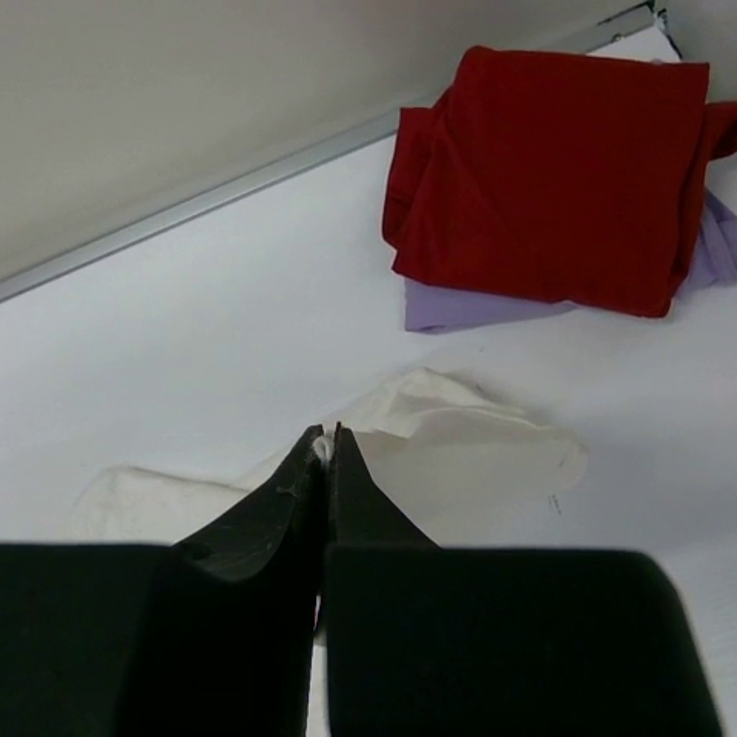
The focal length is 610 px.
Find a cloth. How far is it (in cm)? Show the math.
Position in the image: (610, 138)
Edges: (395, 150), (702, 194)
Apparent span = √((702 - 395)² + (194 - 150)²) = 310 px
Actual span ≈ 23.3 cm
Distance = focal length × actual span / apparent span = 610 × 23.3 / 310 = 45.8 cm
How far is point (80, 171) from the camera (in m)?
0.562
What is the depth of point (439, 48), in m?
0.542
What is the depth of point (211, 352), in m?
0.562
